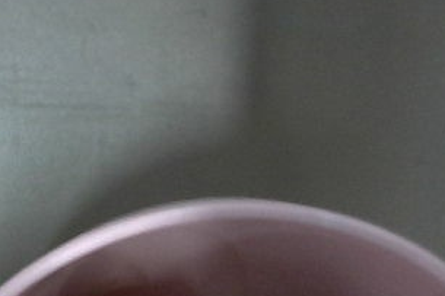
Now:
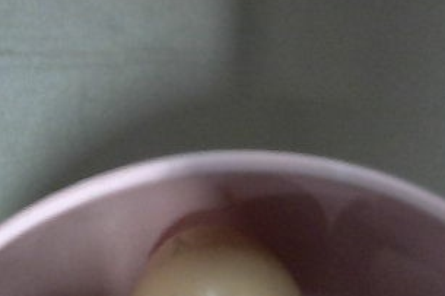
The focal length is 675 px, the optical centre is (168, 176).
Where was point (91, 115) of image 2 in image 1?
[110, 161]
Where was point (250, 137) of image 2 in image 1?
[251, 182]
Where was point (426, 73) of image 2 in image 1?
[408, 127]
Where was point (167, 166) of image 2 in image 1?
[178, 213]
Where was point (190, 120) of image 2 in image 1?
[198, 166]
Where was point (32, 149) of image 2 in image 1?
[57, 190]
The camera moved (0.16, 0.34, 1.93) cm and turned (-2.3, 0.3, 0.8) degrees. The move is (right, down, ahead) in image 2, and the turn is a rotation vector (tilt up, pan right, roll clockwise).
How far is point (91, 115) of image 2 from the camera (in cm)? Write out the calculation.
Same point in image 1: (110, 161)
Lens distortion: small
Corrected for the turn = (110, 161) rotated by (2.3, -0.3, -0.8) degrees = (106, 135)
Disparity in y = 135 - 115 = 20 px
Pixels from centre = 135 - 176 = -41 px
Depth = (focal length · move down - pixels from centre · move ahead) / disparity = (675 · 0.34 - (-41) · 1.93) / 20 = (229.5 - (-79.13)) / 20 = 308.63 / 20 = 15.4 cm
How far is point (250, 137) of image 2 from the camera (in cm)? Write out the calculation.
Same point in image 1: (251, 182)
Lens distortion: small
Corrected for the turn = (251, 182) rotated by (2.3, -0.3, -0.8) degrees = (247, 154)
Disparity in y = 154 - 137 = 17 px
Pixels from centre = 154 - 176 = -22 px
Depth = (focal length · move down - pixels from centre · move ahead) / disparity = (675 · 0.34 - (-22) · 1.93) / 17 = (229.5 - (-42.46)) / 17 = 271.96 / 17 = 16.0 cm
